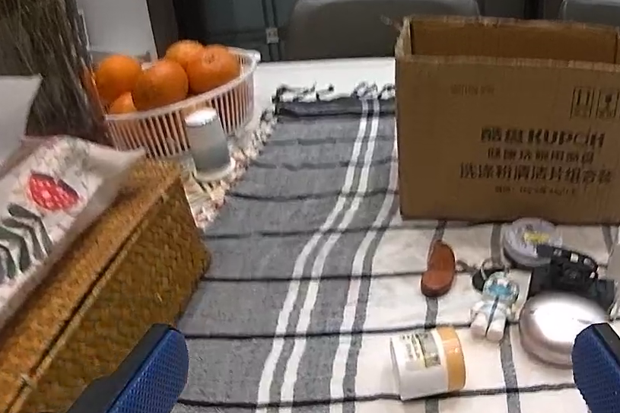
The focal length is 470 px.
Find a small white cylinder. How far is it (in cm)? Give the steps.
Position in the image: (207, 142)
Opposite edges: (197, 109), (217, 180)
Span in the image = sqrt((217 - 197)**2 + (180 - 109)**2) = 74 px
Physical span ~ 8.2 cm
Distance from the camera = focal length * physical span / span in the image = 470 * 8.2 / 74 = 52.1 cm
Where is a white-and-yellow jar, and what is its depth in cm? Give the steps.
Position in the image: (427, 362)
Opposite edges: (394, 369), (464, 357)
Span in the image = sqrt((464 - 394)**2 + (369 - 357)**2) = 71 px
Physical span ~ 4.1 cm
Distance from the camera = focal length * physical span / span in the image = 470 * 4.1 / 71 = 27.1 cm
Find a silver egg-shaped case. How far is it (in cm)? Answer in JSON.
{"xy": [557, 328], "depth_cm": 27.6}
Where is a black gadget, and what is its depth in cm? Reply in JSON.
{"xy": [568, 274], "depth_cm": 31.1}
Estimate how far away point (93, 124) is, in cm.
43.1
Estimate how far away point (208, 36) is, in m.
1.774
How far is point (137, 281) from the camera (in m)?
0.277
